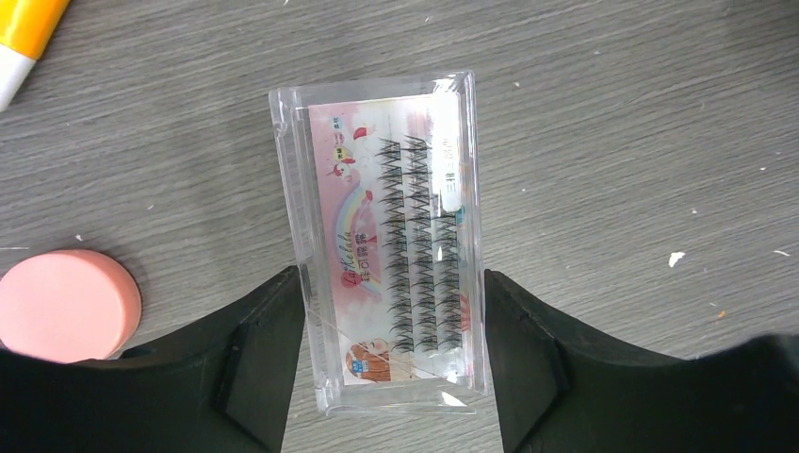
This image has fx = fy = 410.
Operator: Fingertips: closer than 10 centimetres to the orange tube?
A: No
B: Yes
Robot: A
